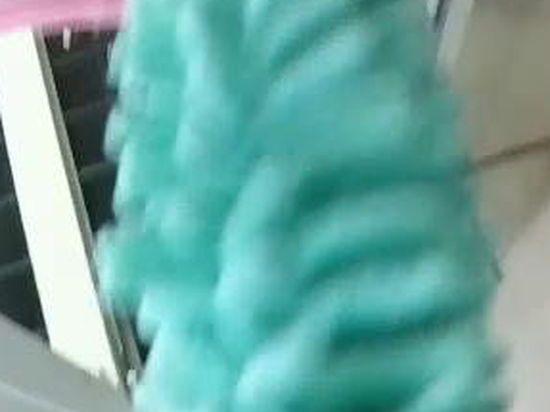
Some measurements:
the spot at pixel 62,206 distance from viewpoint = 5.46 metres
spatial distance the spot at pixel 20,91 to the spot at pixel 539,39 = 5.78 metres
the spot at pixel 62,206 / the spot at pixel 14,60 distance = 1.49 metres
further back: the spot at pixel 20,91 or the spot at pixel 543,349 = the spot at pixel 20,91
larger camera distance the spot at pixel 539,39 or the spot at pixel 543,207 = the spot at pixel 543,207
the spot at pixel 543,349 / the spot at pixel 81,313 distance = 4.86 metres
